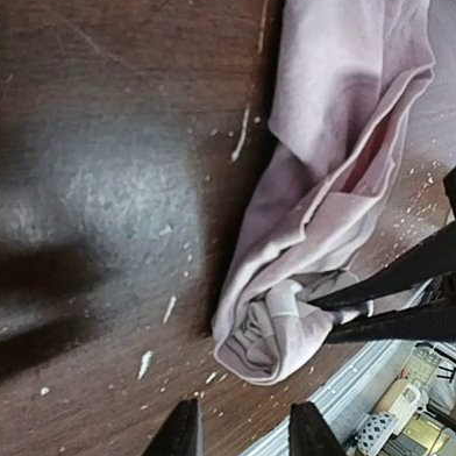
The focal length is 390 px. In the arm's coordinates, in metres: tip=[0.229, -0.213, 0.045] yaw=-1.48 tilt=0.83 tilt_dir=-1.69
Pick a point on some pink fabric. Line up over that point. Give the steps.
Pink fabric: pixel (356, 55)
Spot straight below the gripper: (153, 333)
Offset right in the picture ≈ 0.082 m
Offset up in the picture ≈ 0.073 m
Picture right, in the arm's axes = (cos(yaw), sin(yaw)) = (cos(-1.48), sin(-1.48)) = (0.091, -0.996)
Picture up, in the arm's axes = (-sin(yaw), cos(yaw)) = (0.996, 0.091)
Move = offset right × picture right + offset up × picture up = 0.082 × (0.091, -0.996) + 0.073 × (0.996, 0.091) = (0.080, -0.075) m
New position = tip + move = (0.229, -0.213) + (0.080, -0.075) = (0.309, -0.288) m
Distance to move = √(0.080² + (-0.075)²) = 0.110 m
Lined up before the move (within 0.02 m)? 0.110 ≥ 0.02, so no
